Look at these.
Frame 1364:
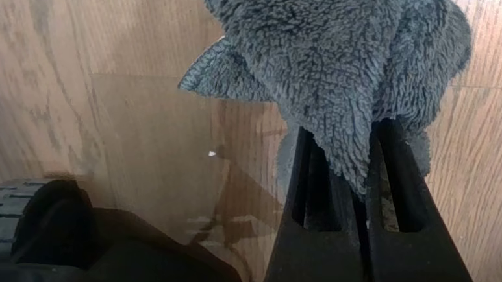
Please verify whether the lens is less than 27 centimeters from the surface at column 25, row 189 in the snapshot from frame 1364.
no
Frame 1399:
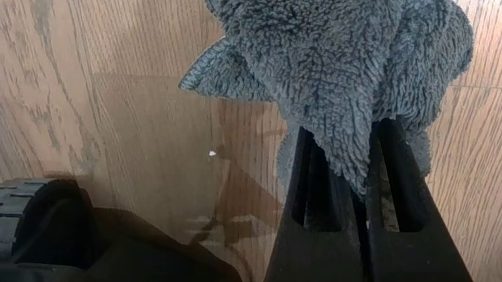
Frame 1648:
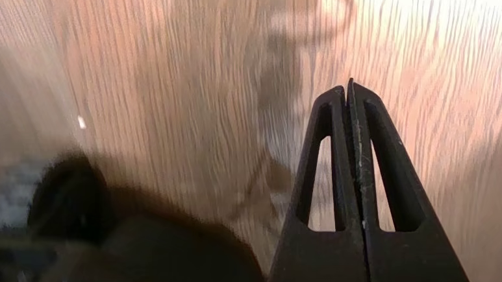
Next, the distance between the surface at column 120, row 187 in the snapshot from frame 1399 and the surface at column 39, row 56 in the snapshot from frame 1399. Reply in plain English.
About 17.9 centimeters apart.
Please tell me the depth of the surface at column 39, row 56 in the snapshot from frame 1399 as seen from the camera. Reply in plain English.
The surface at column 39, row 56 in the snapshot from frame 1399 sits about 49.1 centimeters away.
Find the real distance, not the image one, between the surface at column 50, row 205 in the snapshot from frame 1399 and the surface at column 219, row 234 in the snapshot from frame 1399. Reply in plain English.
Approximately 19.9 centimeters.
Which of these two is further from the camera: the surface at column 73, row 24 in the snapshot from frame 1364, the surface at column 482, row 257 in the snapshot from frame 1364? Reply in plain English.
I think the surface at column 482, row 257 in the snapshot from frame 1364.
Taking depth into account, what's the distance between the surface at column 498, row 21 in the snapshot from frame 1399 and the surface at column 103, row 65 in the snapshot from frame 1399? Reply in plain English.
Just about 43.0 centimeters.
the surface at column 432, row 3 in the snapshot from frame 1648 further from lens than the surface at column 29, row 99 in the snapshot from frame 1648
no
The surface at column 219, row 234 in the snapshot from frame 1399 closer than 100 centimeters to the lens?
yes
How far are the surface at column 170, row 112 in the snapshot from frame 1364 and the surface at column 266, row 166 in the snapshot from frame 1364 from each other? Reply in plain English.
About 12.9 centimeters apart.
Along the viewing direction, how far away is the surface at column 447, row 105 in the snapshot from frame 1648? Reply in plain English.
44.4 centimeters from the camera.
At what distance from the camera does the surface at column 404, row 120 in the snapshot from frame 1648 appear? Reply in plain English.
Close to 46.7 centimeters.
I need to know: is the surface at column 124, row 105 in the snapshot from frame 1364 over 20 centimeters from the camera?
yes
